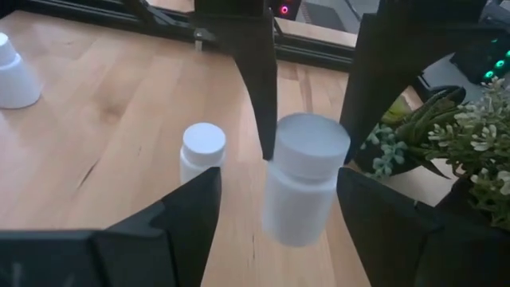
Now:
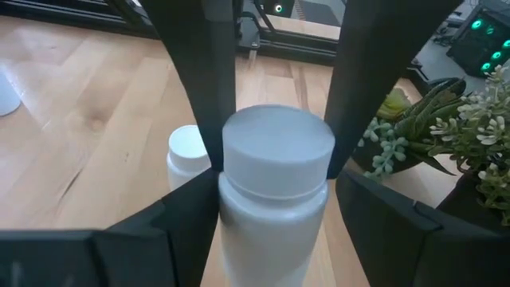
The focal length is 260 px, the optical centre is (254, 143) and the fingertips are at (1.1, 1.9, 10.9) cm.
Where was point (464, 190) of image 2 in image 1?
[459, 192]
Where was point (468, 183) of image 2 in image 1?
[462, 187]
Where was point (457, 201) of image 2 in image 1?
[452, 202]
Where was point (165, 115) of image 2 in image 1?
[176, 111]
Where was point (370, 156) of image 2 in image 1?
[371, 158]
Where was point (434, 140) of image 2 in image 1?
[432, 145]
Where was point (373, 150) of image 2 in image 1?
[374, 152]
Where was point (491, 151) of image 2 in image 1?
[484, 156]
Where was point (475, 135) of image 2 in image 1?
[469, 142]
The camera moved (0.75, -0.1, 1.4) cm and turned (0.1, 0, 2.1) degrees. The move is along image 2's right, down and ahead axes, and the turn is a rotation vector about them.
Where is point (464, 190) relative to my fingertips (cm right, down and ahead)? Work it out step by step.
Same point in image 1: (459, 192)
Lens distortion: small
With the camera's turn undone = (459, 192) rotated by (-0.1, 0, -2.1) degrees = (461, 185)
Disparity in y = 185 − 190 = -5 px, too small to triangulate
Estimated depth ≈ 22.1 cm
Right of the camera ≈ 18.1 cm
Down from the camera ≈ 4.0 cm
Offset = (right, down, depth) − fingertips = (18.1, 4.0, 22.1) − (1.1, 1.9, 10.9) = (17.0, 2.1, 11.2) cm
Is that point where the fingertips would close? no
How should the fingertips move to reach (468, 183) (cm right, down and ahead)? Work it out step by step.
Same point in image 1: (462, 187)
Lens distortion: small
With the camera's turn undone = (462, 187) rotated by (-0.1, 0, -2.1) degrees = (464, 180)
Disparity in x = 464 − 468 = -4 px, too small to triangulate
Estimated depth ≈ 21.8 cm
Right of the camera ≈ 18.1 cm
Down from the camera ≈ 3.4 cm
Offset = (right, down, depth) − fingertips = (18.1, 3.4, 21.8) − (1.1, 1.9, 10.9) = (17.0, 1.5, 10.9) cm
Is that point where the fingertips would close? no
